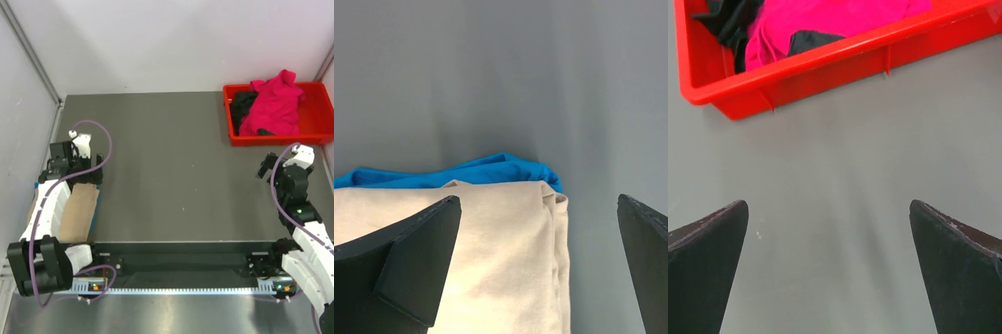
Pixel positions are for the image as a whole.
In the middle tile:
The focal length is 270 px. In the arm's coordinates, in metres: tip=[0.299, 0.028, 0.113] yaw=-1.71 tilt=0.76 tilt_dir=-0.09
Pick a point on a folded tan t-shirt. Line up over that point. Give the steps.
Folded tan t-shirt: pixel (497, 243)
Spot straight below the gripper: (541, 185)
Offset right in the picture: about -0.033 m
Offset up in the picture: about -0.044 m
Picture right, in the arm's axes = (cos(yaw), sin(yaw)) = (cos(-1.71), sin(-1.71)) = (-0.139, -0.990)
Picture up, in the arm's axes = (-sin(yaw), cos(yaw)) = (0.990, -0.139)
Move = offset right * picture right + offset up * picture up = -0.033 * (-0.139, -0.990) + (-0.044) * (0.990, -0.139) = (-0.039, 0.039) m
New position = tip + move = (0.299, 0.028) + (-0.039, 0.039) = (0.260, 0.067) m
Distance to move = sqrt((-0.039)^2 + 0.039^2) = 0.055 m
Lined up before moving (within 0.02 m)? 0.055 >= 0.02, so no
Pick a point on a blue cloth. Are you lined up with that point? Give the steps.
Blue cloth: pixel (476, 171)
Spot straight below the gripper: (541, 185)
Offset right in the picture: about -0.055 m
Offset up in the picture: about 0.008 m
Picture right, in the arm's axes = (cos(yaw), sin(yaw)) = (cos(-1.71), sin(-1.71)) = (-0.139, -0.990)
Picture up, in the arm's axes = (-sin(yaw), cos(yaw)) = (0.990, -0.139)
Move = offset right * picture right + offset up * picture up = -0.055 * (-0.139, -0.990) + 0.008 * (0.990, -0.139) = (0.016, 0.053) m
New position = tip + move = (0.299, 0.028) + (0.016, 0.053) = (0.315, 0.081) m
Distance to move = sqrt(0.016^2 + 0.053^2) = 0.055 m
Lined up (within 0.02 m)? 0.055 >= 0.02, so no
